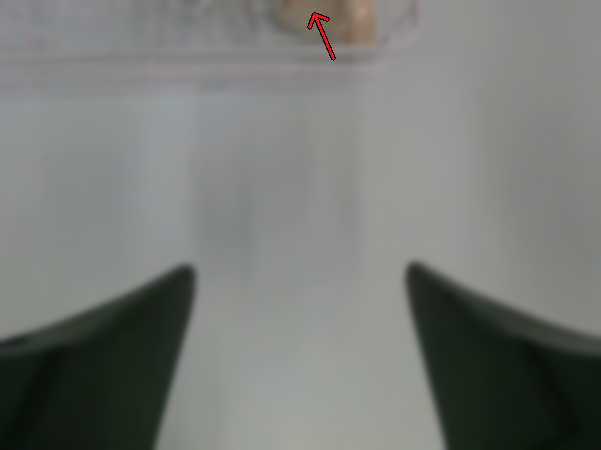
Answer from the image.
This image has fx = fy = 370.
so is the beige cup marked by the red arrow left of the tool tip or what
No.
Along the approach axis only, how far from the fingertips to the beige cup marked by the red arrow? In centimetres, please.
24.7
